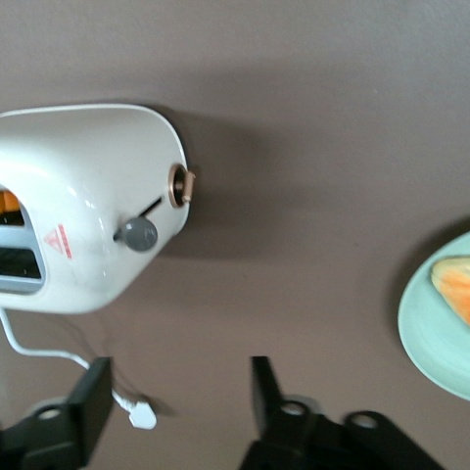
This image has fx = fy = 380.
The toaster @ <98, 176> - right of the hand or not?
nope
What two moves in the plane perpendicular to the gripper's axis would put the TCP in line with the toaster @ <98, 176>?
left by 2.3 in, up by 3.1 in
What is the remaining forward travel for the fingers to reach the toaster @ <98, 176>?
3.5 in
